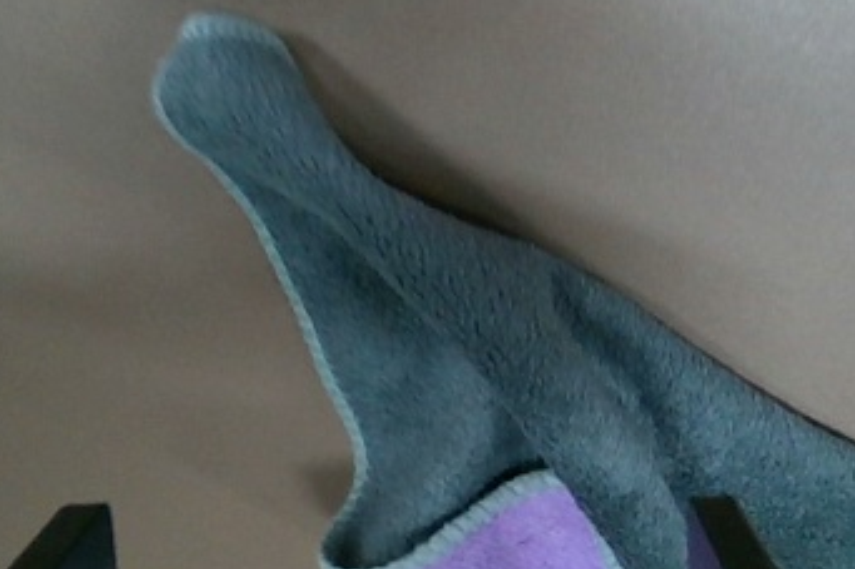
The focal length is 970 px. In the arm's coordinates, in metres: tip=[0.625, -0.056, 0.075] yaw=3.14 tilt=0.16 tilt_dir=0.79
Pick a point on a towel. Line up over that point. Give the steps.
Towel: pixel (540, 429)
Going straight down, the gripper lands at: (451, 356)
Gap right in the image ≈ 0.021 m
Gap up in the image ≈ -0.015 m
Image right, in the arm's axes = (cos(yaw), sin(yaw)) = (cos(3.14), sin(3.14)) = (-1.000, 0.002)
Image up, in the arm's axes = (-sin(yaw), cos(yaw)) = (-0.002, -1.000)
Move = gap right × image right + gap up × image up = 0.021 × (-1.000, 0.002) + (-0.015) × (-0.002, -1.000) = (-0.021, 0.015) m
New position = tip + move = (0.625, -0.056) + (-0.021, 0.015) = (0.604, -0.041) m
Distance to move = √((-0.021)² + 0.015²) = 0.026 m
Lined up before the move (within 0.02 m)? 0.026 ≥ 0.02, so no
